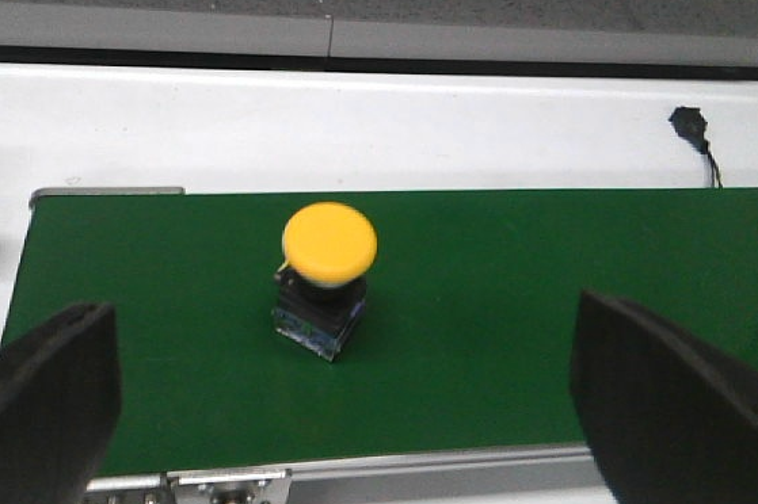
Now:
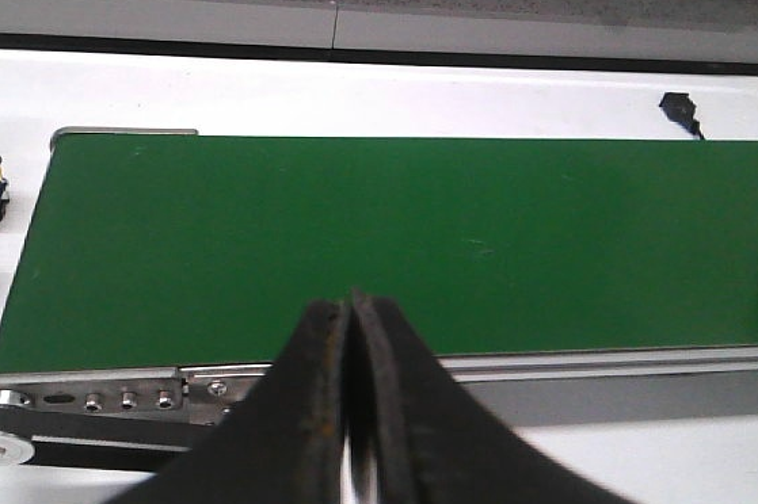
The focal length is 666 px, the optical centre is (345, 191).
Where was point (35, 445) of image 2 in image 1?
out of view
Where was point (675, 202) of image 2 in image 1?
[678, 265]
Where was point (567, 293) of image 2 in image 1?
[560, 379]
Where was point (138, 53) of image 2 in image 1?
[124, 65]
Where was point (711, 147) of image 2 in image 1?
[719, 195]
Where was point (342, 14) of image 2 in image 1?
[338, 26]
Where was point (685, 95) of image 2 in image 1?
[696, 110]
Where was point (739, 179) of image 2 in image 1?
[746, 235]
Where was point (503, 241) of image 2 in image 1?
[497, 318]
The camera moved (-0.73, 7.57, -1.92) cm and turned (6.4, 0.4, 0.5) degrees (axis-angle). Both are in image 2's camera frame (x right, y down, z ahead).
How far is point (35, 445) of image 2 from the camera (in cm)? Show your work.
Same point in image 1: out of view, so can't triangulate
Depth ≈ 26.4 cm
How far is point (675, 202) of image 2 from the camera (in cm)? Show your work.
Same point in image 1: (678, 265)
Lens distortion: small
Corrected for the turn = (678, 265) rotated by (-6.4, -0.4, -0.5) degrees = (679, 338)
Parallax in y = 338 - 202 = 136 px
Pixels from centre = 338 - 191 = 147 px
Depth = (focal length * move down - pixels from centre * move ahead) / parallax = (666 * 7.57 - 147 * (-1.92)) / 136 = (5041.62 - (-282.24)) / 136 = 5323.86 / 136 = 39.1 cm
